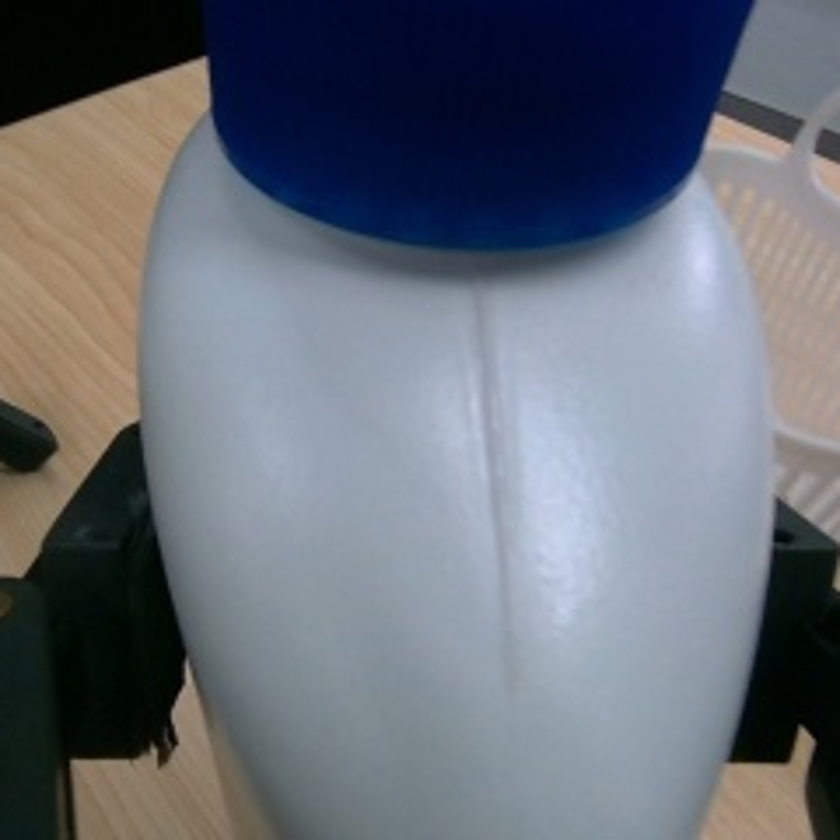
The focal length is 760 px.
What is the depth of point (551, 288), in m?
0.063
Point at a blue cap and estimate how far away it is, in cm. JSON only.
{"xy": [453, 124], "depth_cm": 5.6}
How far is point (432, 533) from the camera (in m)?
0.057
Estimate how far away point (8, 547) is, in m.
0.281
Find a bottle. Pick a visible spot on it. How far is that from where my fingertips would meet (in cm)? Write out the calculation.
Where the fingertips would meet: pixel (391, 463), depth ≈ 11.2 cm
Bottle: pixel (460, 411), depth ≈ 5.9 cm
Ahead = object depth − fingertip depth = 5.9 − 11.2 = -5.3 cm
Right of the fingertips ≈ 0.1 cm
Down from the fingertips ≈ -0.7 cm
Total distance = √(ahead² + right² + down²) = √((-5.3)² + 0.1² + (-0.7)²) = 5.3 cm
